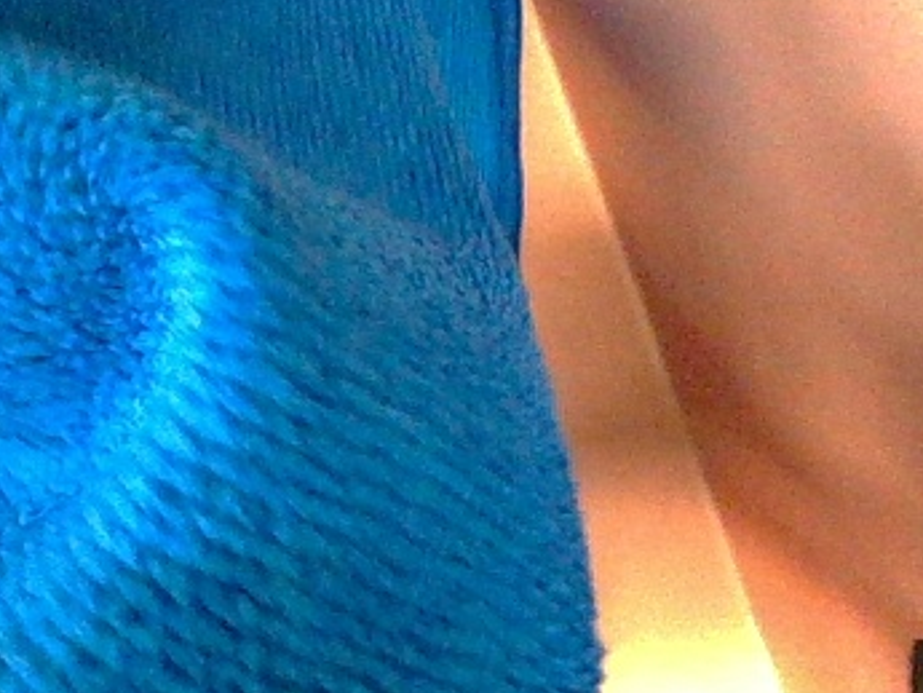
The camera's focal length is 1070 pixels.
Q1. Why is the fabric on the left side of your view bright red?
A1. The fabric on the left isn't red; it's blue.

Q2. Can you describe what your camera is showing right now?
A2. A textured, ribbed item fills most of the left side of my view, bunched up and very close to the camera. To the right are blurry tan and orange-brown surfaces, with a bright strip running down between them. The picture is grainy and shows little else clearly.

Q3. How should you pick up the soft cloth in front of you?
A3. I should pinch a raised fold of it gently and lift slowly so it doesn't snag or slip.

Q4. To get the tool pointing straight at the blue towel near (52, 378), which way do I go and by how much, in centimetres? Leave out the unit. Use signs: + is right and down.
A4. -3.6, -3.4

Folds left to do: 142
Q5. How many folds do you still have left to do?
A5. I have 142 folds left to do.

